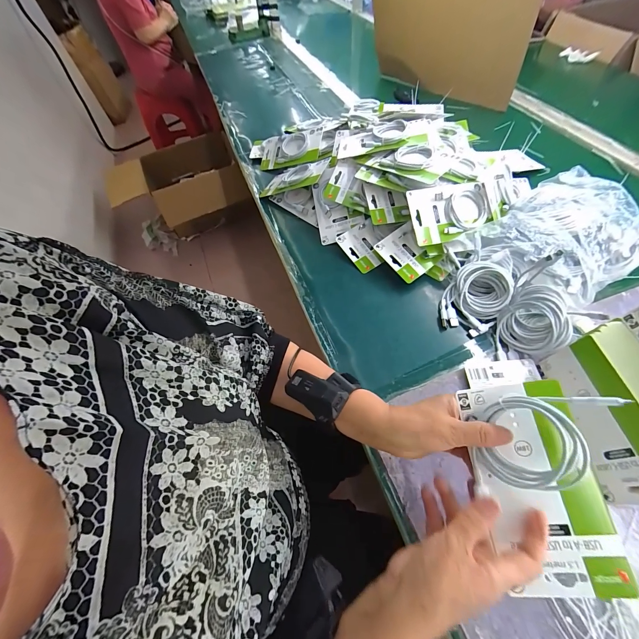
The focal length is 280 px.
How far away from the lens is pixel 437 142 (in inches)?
25.41

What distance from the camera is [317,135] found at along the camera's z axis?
73.2 cm

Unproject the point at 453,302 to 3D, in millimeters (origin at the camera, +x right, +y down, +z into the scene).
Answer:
(234, -30, 497)

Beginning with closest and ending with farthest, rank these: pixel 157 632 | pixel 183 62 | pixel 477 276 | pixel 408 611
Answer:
pixel 157 632 → pixel 408 611 → pixel 477 276 → pixel 183 62

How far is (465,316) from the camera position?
1.601 ft

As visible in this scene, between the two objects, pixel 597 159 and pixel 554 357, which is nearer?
pixel 554 357

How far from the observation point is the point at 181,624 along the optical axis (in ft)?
0.547

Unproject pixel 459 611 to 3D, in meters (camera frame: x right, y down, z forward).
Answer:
(0.105, 0.219, 0.212)

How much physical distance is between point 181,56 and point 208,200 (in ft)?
3.488

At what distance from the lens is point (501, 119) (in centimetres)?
82.9

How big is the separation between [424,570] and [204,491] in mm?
183

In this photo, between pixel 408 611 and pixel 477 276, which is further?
pixel 477 276

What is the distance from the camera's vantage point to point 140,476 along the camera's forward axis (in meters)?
0.181

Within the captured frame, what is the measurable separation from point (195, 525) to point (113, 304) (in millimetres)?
164

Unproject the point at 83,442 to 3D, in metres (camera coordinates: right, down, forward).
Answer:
(-0.132, 0.069, 0.159)

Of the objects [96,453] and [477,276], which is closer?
[96,453]

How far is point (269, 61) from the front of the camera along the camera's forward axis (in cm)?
121.4

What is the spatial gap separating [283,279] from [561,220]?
151.5 cm

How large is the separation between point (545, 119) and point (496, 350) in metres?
0.810

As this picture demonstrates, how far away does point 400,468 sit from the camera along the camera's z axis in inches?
14.93

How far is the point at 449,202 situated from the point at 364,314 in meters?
0.248

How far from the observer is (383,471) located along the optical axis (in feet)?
1.244

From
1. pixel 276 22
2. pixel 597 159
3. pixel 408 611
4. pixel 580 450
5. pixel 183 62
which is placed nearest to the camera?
pixel 408 611
